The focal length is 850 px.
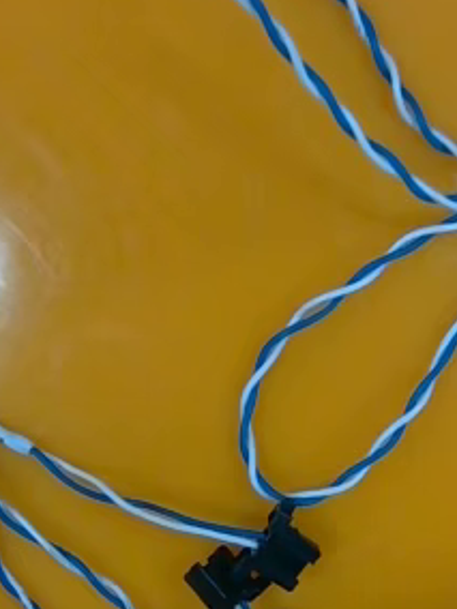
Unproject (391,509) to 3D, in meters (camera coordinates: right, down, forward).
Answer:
(0.027, 0.034, 0.136)

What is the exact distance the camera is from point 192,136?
0.443ft

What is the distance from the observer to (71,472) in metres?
0.14

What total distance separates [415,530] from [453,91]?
0.228 ft

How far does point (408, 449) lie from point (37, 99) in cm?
7.9

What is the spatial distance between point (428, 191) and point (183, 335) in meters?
0.04

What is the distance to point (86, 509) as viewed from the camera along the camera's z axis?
138mm

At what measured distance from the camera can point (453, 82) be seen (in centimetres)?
13.2

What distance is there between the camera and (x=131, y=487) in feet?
0.45

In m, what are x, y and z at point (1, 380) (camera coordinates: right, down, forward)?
(-0.036, 0.013, 0.138)

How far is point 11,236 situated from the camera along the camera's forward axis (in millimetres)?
137

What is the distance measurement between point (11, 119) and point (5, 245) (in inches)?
0.74

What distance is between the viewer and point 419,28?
133 mm

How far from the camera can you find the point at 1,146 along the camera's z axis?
0.449ft

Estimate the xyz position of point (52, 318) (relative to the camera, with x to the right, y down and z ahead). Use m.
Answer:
(-0.028, 0.003, 0.137)

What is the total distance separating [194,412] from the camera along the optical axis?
0.448 ft

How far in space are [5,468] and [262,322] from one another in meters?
0.05
